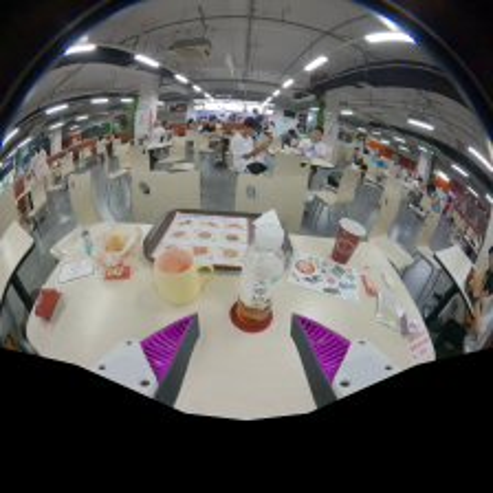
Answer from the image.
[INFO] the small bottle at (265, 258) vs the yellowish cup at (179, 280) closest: small bottle
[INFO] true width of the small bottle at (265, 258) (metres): 0.057
